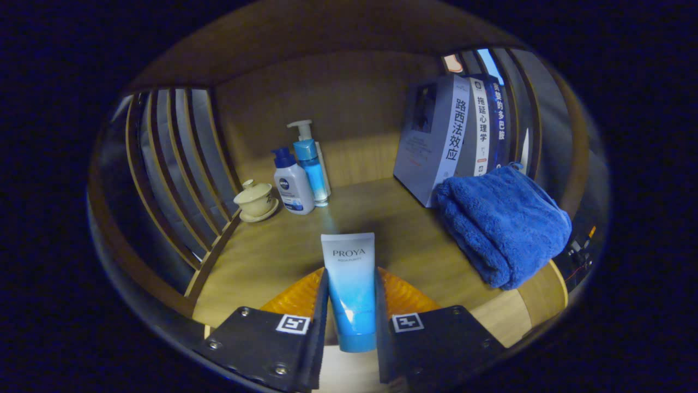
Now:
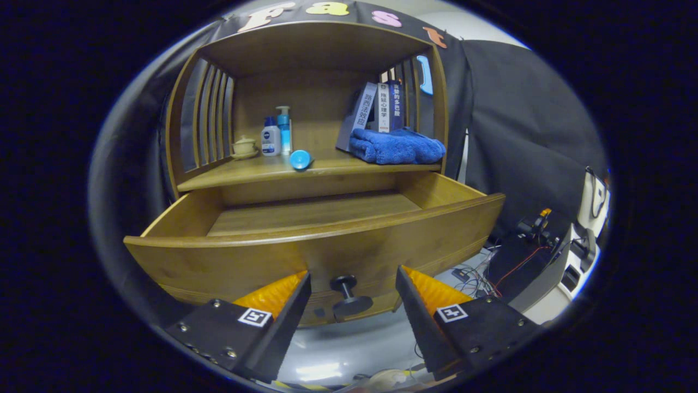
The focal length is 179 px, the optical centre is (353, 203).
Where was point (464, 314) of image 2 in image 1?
on the gripper
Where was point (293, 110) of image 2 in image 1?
[317, 124]
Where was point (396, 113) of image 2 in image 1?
[500, 135]
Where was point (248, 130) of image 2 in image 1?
[254, 164]
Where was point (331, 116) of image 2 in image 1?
[381, 127]
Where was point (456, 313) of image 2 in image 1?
on the gripper
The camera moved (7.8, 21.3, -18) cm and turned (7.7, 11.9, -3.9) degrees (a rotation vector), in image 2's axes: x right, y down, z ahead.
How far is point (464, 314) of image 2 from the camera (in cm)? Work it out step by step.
Same point in image 1: it moves with the camera, so can't triangulate
Estimated depth ≈ 5.7 cm
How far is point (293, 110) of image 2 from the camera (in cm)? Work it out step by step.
Same point in image 1: (317, 124)
Lens distortion: too large to triangulate
Estimated depth ≈ 50.1 cm
